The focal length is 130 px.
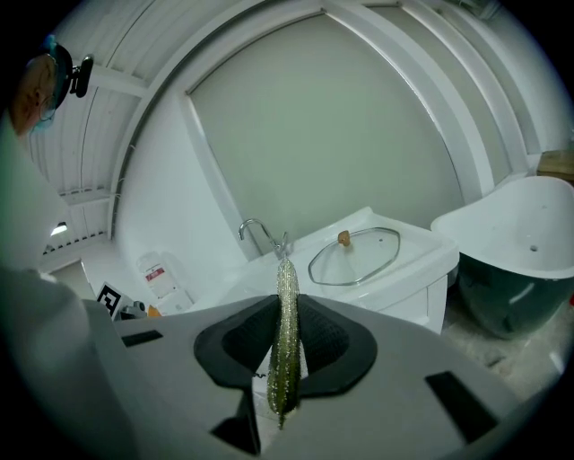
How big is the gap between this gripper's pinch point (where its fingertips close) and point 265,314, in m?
0.023

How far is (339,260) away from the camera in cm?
40.7

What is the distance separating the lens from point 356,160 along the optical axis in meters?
0.715

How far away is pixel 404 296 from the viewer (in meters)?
0.188

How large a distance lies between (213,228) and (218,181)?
35.6cm

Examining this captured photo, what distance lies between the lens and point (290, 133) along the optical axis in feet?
2.521

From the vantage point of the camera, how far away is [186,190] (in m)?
0.862

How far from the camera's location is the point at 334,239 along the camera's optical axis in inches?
25.13

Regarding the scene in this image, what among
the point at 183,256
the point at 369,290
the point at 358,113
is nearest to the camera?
the point at 369,290

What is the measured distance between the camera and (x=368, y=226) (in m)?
0.536

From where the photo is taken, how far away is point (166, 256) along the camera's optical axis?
1.157 meters

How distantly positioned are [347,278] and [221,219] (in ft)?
2.622

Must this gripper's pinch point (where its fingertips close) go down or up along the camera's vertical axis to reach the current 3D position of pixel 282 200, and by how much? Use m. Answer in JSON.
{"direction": "up", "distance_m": 0.237}

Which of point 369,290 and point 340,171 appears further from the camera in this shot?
point 340,171

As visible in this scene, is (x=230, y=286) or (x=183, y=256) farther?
(x=183, y=256)

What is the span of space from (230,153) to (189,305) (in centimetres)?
152.6

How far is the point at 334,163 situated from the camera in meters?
0.751

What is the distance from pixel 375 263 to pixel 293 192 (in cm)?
66.4

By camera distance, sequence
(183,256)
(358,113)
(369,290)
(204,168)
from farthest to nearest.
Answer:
(183,256)
(204,168)
(358,113)
(369,290)

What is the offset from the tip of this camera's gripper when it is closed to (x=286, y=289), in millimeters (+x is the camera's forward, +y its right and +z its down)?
(7, 6, 1)

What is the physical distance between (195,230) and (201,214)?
0.529 ft

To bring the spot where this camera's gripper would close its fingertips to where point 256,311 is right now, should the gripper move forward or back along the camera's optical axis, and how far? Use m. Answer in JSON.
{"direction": "back", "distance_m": 0.029}

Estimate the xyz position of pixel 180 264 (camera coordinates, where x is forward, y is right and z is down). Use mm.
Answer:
(1098, -1051, 349)

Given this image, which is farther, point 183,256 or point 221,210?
point 183,256

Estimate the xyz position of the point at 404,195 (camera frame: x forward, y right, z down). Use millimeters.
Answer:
(683, 726, -210)

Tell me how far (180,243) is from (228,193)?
653mm

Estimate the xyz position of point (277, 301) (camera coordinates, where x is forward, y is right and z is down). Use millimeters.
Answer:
(103, -9, 60)
